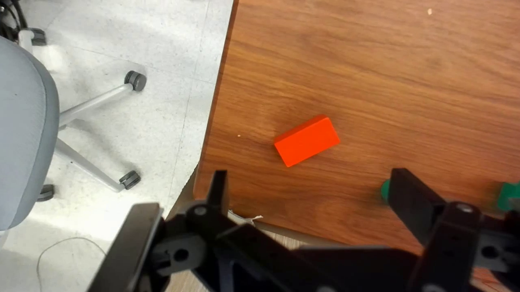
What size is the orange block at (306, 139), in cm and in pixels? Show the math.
Physical size ≈ 6.0 cm
Endpoints: (279, 153), (333, 127)
Size in the image = √((333 − 279)² + (153 − 127)²) = 60 px
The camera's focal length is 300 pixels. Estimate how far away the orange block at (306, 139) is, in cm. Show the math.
Distance = focal length × physical size ÷ size in the image = 300 × 6.0 ÷ 60 = 30.0 cm
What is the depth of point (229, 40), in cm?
31.3
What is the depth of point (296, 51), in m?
0.311
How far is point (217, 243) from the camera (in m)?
0.093
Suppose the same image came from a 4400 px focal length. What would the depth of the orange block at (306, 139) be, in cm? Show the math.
Distance = focal length × physical size ÷ size in the image = 4400 × 6.0 ÷ 60 = 440.0 cm
